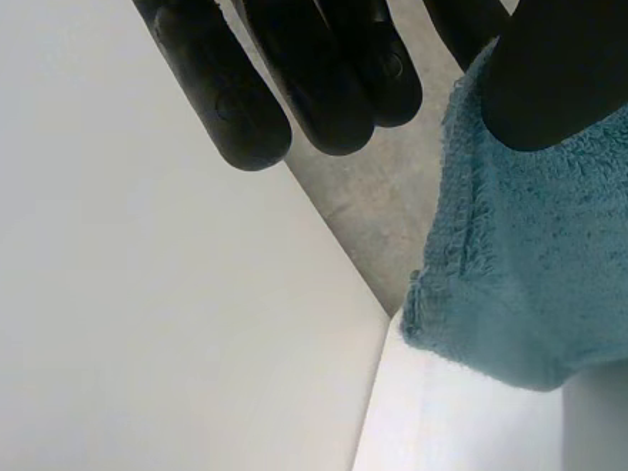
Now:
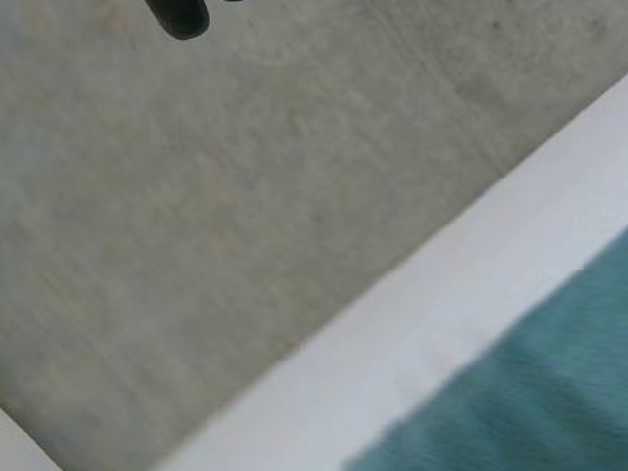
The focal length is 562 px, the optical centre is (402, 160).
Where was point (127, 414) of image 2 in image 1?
[408, 237]
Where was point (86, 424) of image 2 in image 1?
[375, 238]
